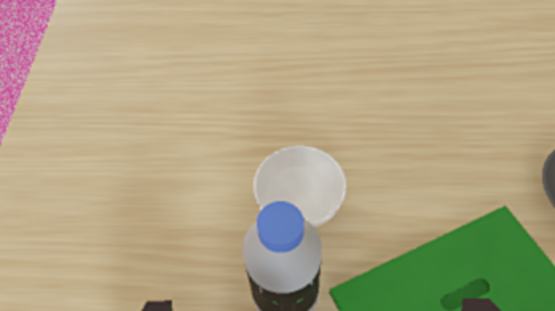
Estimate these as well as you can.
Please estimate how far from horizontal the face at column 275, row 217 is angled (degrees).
0°
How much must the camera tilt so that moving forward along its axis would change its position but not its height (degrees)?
57°
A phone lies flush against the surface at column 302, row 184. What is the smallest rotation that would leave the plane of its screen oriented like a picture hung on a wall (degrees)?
90°
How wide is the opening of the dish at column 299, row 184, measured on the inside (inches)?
3in
